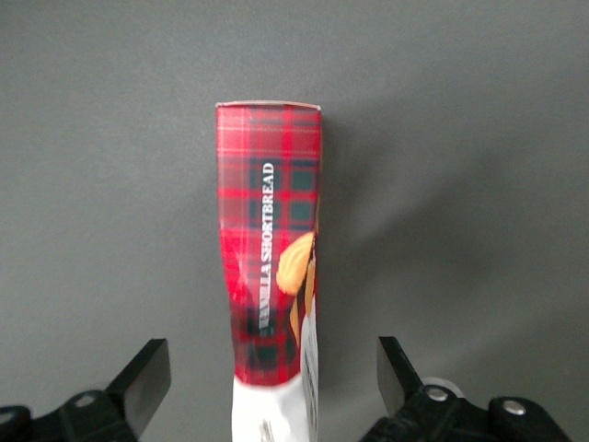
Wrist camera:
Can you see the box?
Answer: yes
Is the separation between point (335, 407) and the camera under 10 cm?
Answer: no
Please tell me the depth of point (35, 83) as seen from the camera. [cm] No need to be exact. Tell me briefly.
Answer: 23 cm from the camera.
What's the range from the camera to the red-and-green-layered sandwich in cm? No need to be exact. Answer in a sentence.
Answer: The camera can't see the red-and-green-layered sandwich from here.
